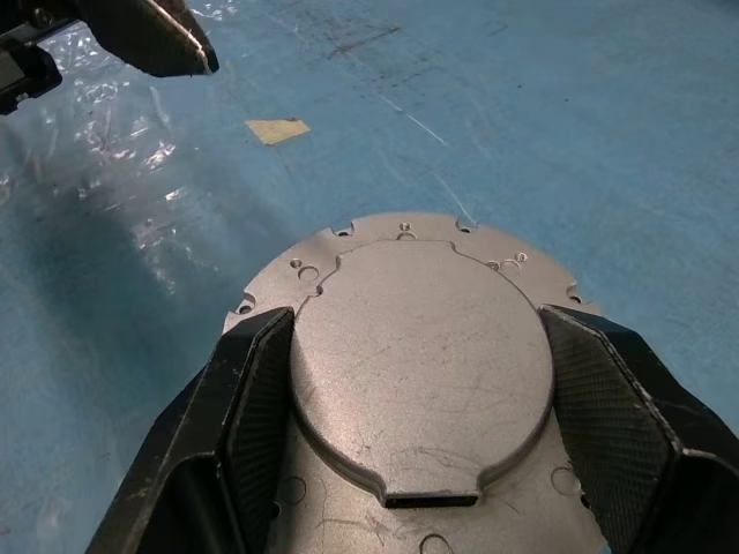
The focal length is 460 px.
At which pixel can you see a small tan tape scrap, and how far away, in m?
(277, 132), 0.234 m

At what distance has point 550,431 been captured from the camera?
8.7cm

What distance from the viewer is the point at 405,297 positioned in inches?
3.94

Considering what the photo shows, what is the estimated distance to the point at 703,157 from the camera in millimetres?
201

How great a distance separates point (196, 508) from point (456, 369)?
2.01 inches

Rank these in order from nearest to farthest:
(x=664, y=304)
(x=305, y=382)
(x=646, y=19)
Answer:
(x=305, y=382) → (x=664, y=304) → (x=646, y=19)

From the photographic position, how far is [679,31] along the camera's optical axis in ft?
0.890

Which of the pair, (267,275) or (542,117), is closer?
(267,275)

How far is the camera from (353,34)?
0.300 m

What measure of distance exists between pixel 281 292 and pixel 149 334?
80mm

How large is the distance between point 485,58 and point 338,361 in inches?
9.54

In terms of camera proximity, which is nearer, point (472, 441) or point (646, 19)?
point (472, 441)

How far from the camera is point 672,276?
16.3 centimetres

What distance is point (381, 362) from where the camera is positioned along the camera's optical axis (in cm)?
9.0

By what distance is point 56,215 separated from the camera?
206 mm

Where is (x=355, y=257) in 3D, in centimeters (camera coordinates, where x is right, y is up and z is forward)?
(-0.2, 0.5, 10.8)

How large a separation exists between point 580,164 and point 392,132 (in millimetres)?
89

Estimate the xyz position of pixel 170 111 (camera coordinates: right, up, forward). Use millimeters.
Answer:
(-109, 94, 255)
